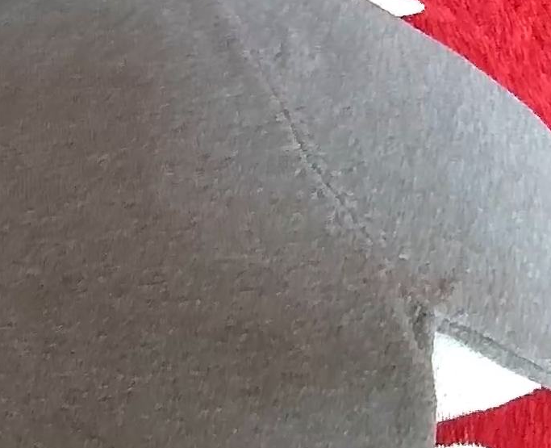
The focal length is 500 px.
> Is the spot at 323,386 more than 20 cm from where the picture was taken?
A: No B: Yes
A: No
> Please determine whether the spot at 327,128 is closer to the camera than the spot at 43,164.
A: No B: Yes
A: No
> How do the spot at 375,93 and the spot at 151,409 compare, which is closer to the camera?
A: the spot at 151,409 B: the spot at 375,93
A: the spot at 151,409
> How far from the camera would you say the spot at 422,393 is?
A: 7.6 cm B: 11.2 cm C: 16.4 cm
C: 16.4 cm
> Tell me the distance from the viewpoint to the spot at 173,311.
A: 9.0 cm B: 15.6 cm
B: 15.6 cm
